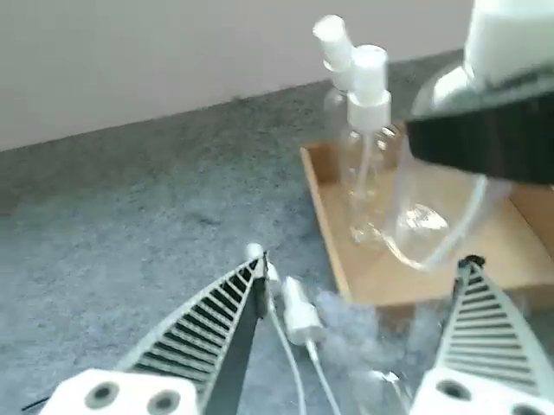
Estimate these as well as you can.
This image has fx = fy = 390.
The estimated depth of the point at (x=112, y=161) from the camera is 43.2 cm.
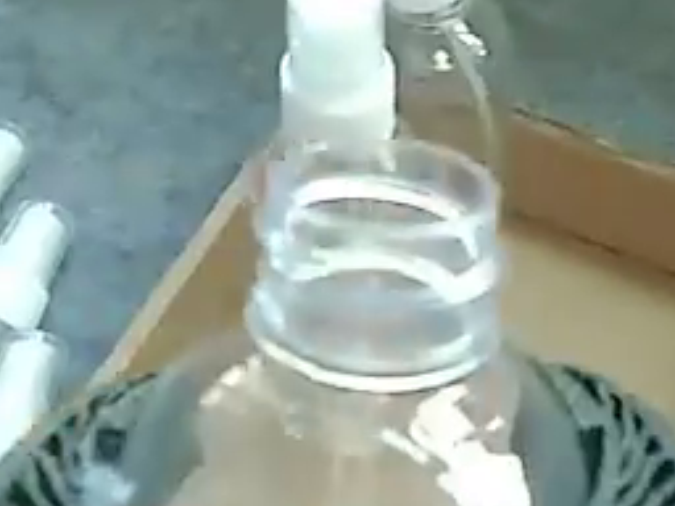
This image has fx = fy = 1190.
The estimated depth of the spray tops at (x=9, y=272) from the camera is 32.2 cm.
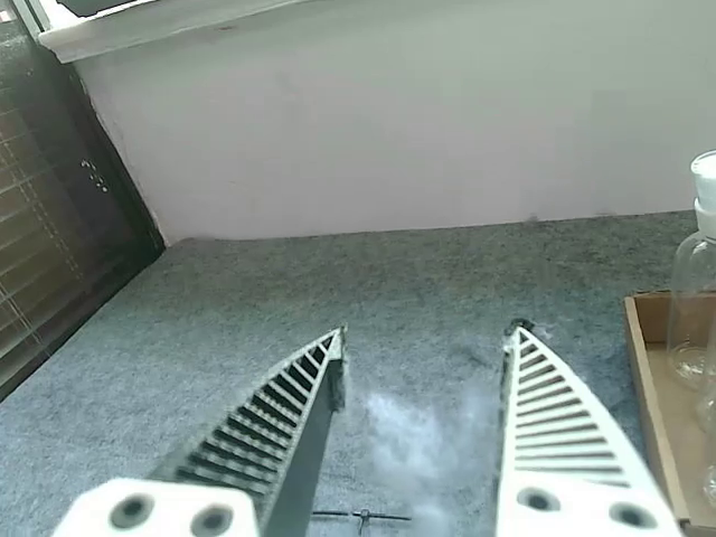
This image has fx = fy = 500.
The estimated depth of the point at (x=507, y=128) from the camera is 44.7 cm.
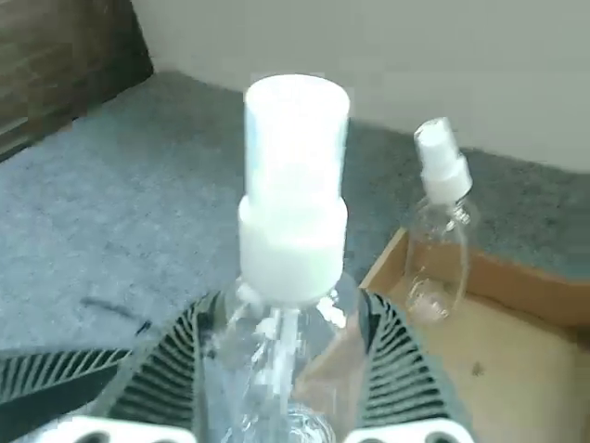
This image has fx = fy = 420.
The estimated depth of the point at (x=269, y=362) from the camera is 9.8 cm.
